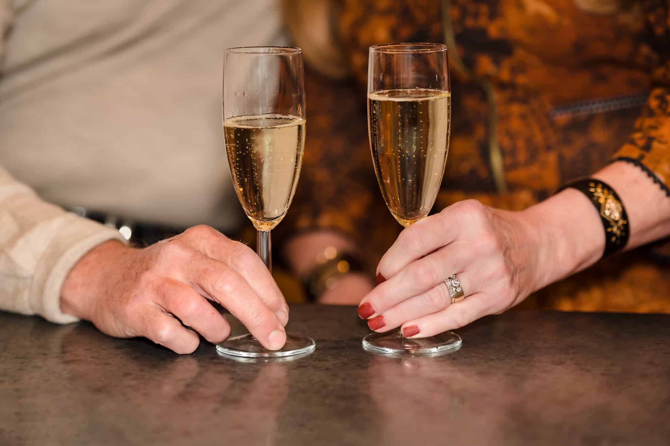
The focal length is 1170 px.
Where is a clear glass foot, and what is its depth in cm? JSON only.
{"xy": [411, 344], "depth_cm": 75.2}
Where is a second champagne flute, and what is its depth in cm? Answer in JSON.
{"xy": [264, 154], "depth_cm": 72.0}
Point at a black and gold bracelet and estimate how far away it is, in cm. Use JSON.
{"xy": [606, 211], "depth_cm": 86.3}
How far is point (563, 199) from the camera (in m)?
0.857
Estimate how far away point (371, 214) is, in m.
1.179
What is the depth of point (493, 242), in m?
0.760
